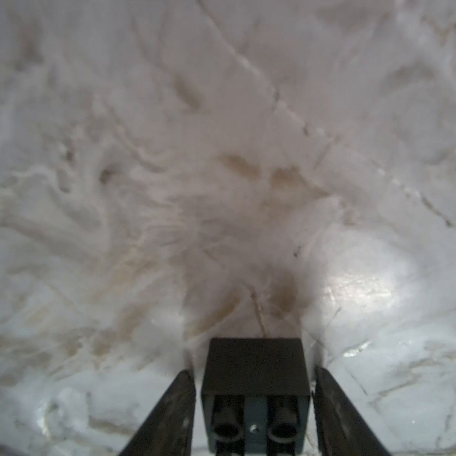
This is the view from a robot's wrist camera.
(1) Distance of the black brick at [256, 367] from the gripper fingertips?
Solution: 2.0 centimeters.
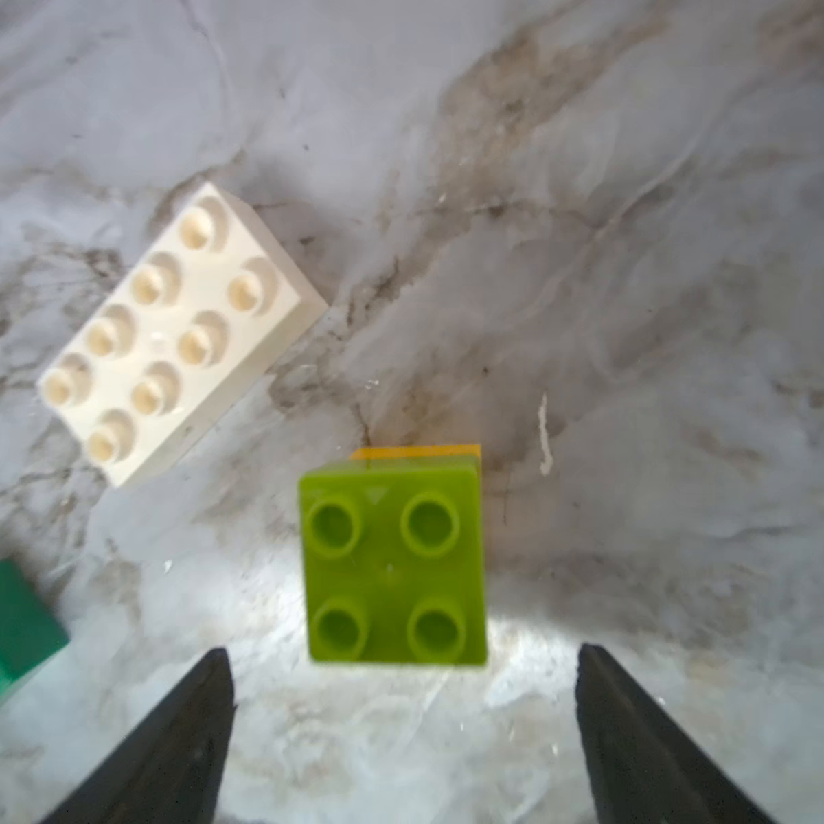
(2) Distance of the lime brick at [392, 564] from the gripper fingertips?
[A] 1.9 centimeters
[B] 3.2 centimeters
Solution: B
